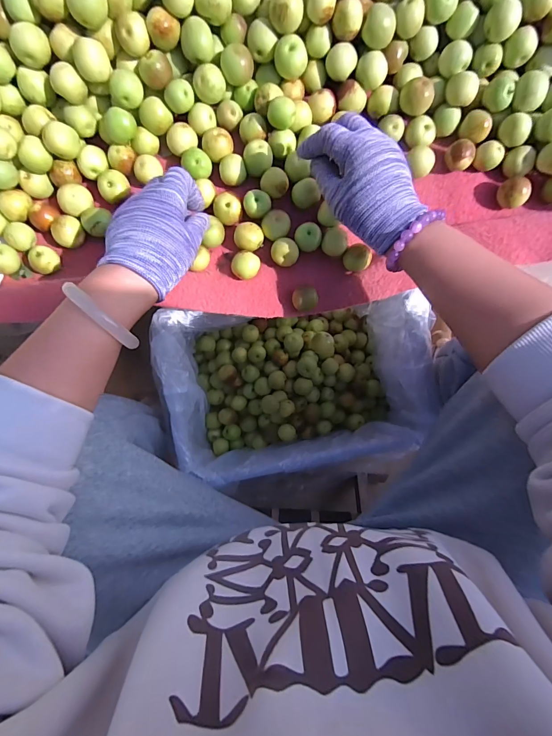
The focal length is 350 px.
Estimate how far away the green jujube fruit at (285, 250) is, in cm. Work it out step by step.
Endpoints: (285, 237), (285, 267)
Physical size ≈ 3.5 cm
Size in pixels = 267 - 237 = 30 px
Distance = focal length * physical size / size in pixels = 350 * 3.5 / 30 = 40.8 cm
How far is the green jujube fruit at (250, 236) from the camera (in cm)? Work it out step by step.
Endpoints: (233, 236), (264, 236)
Physical size ≈ 3.5 cm
Size in pixels = 264 - 233 = 31 px
Distance = focal length * physical size / size in pixels = 350 * 3.5 / 31 = 39.5 cm
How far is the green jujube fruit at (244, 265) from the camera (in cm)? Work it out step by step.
Endpoints: (230, 265), (260, 265)
Physical size ≈ 3.5 cm
Size in pixels = 260 - 230 = 30 px
Distance = focal length * physical size / size in pixels = 350 * 3.5 / 30 = 40.8 cm
